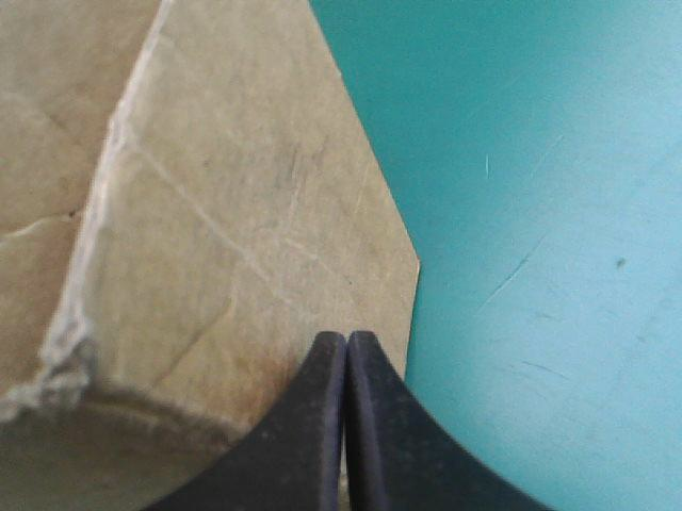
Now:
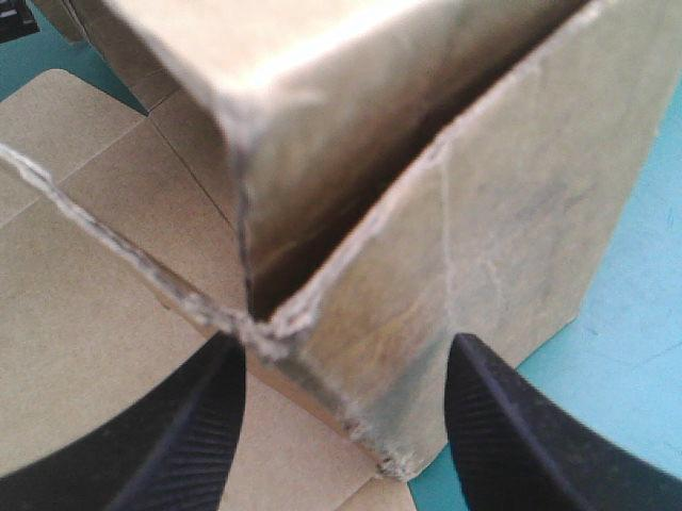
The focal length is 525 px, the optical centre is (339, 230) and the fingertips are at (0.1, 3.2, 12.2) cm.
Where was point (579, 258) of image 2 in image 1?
[373, 208]
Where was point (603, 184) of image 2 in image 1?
[333, 133]
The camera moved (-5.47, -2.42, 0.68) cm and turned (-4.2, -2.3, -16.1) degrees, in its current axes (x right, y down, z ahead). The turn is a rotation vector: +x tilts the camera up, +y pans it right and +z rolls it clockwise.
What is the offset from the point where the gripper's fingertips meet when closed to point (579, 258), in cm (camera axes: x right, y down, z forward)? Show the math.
Match in image 1: (373, 208)
Lens distortion: small
With the camera's turn undone = (373, 208) rotated by (4.2, 2.3, 16.1) degrees = (404, 183)
Parallax in x = 404 - 579 = -175 px
Pixels from centre = 404 - 339 = 65 px
Depth = (focal length * move right - pixels from centre * move ahead) / parallax = (525 * (-5.47) - 65 * 0.68) / (-175) = (-2871.75 - 44.2) / (-175) = -2915.95 / (-175) = 16.7 cm
Right of the camera = (x - centre x) * depth / focal length = (579 - 339) * 16.7 / 525 = 7.6 cm
Down from the camera = (y - centre y) * depth / focal length = (258 - 230) * 16.7 / 525 = 0.9 cm
Offset = (right, down, depth) - fingertips = (7.6, 0.9, 16.7) - (0.1, 3.2, 12.2) = (7.5, -2.3, 4.5) cm
Between the fingers? no
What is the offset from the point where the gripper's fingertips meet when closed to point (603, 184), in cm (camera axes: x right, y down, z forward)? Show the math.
Match in image 1: (333, 133)
Lens distortion: small
With the camera's turn undone = (333, 133) rotated by (4.2, 2.3, 16.1) degrees = (387, 98)
Parallax in x = 387 - 603 = -216 px
Pixels from centre = 387 - 339 = 48 px
Depth = (focal length * move right - pixels from centre * move ahead) / parallax = (525 * (-5.47) - 48 * 0.68) / (-216) = (-2871.75 - 32.64) / (-216) = -2904.39 / (-216) = 13.4 cm
Right of the camera = (x - centre x) * depth / focal length = (603 - 339) * 13.4 / 525 = 6.7 cm
Down from the camera = (y - centre y) * depth / focal length = (184 - 230) * 13.4 / 525 = -1.2 cm
Offset = (right, down, depth) - fingertips = (6.7, -1.2, 13.4) - (0.1, 3.2, 12.2) = (6.6, -4.4, 1.2) cm
Between the fingers? no
